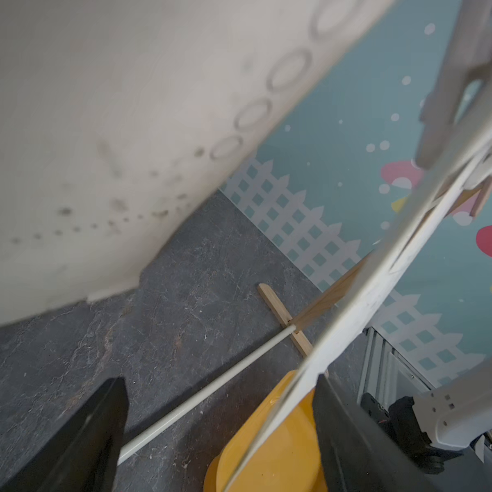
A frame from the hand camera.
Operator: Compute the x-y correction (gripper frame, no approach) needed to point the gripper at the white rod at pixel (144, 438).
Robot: 0.092 metres left, 0.274 metres down
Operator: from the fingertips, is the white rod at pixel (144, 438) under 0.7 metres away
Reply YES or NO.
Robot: YES
